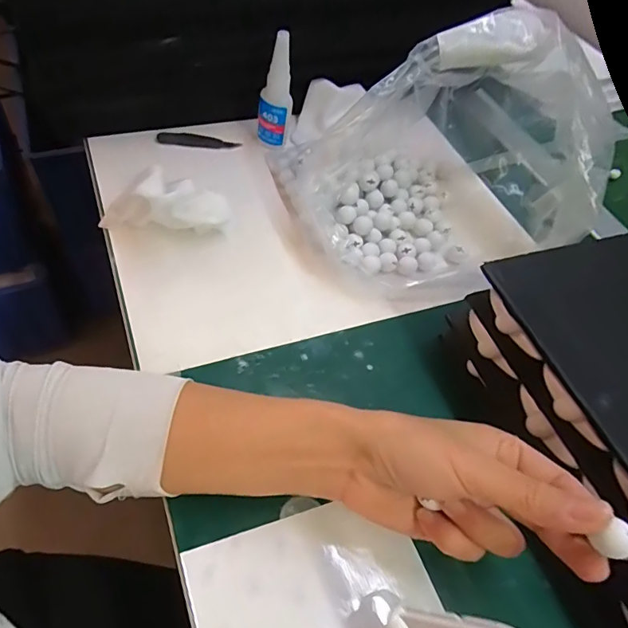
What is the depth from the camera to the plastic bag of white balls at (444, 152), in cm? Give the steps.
Edges: (304, 233), (602, 86)
True size across the line of sight ≈ 28.4 cm
Apparent size = √((602 − 304)² + (233 − 86)²) = 332 px
Focal length ≈ 470 px
Depth = focal length × true size ÷ apparent size = 470 × 28.4 ÷ 332 = 40.2 cm
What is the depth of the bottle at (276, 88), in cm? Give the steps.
Edges: (283, 30), (272, 147)
True size across the line of sight ≈ 11.3 cm
Apparent size = √((283 − 272)² + (147 − 30)²) = 118 px
Depth = focal length × true size ÷ apparent size = 470 × 11.3 ÷ 118 = 45.0 cm
